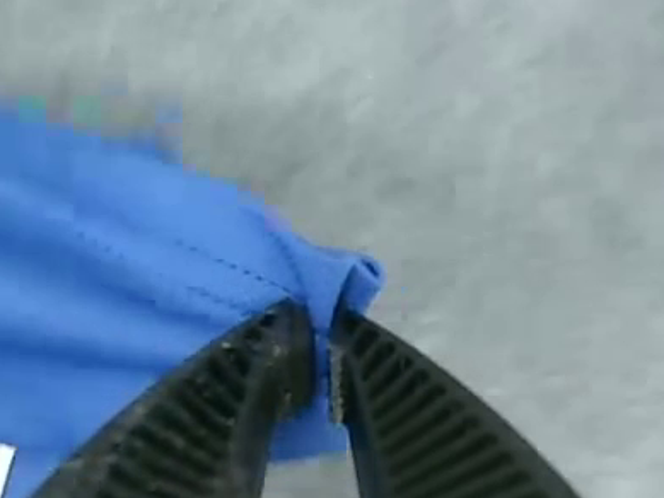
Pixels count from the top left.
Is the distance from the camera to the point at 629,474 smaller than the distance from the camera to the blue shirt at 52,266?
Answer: no
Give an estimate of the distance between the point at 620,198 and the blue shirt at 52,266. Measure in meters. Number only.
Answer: 0.164
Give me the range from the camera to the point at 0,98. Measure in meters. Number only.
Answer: 0.181
